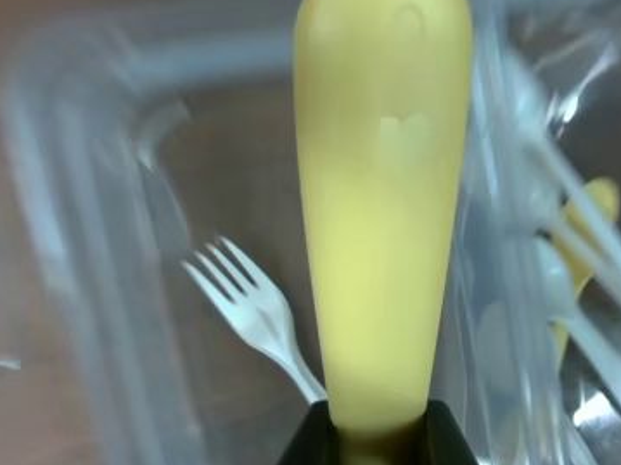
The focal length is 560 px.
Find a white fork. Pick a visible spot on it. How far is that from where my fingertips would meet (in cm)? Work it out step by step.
Where the fingertips would meet: at (375, 428), depth ≈ 9.5 cm
White fork: at (248, 298), depth ≈ 26.7 cm
Forward = object depth - fingertip depth = 26.7 - 9.5 = 17.2 cm
Right of the fingertips ≈ -6.2 cm
Down from the fingertips ≈ -0.1 cm
Total distance = √(forward² + right² + down²) = √(17.2² + (-6.2)² + (-0.1)²) = 18.3 cm
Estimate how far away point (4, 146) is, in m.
0.237
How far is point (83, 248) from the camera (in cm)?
24.8
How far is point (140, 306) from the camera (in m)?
0.255
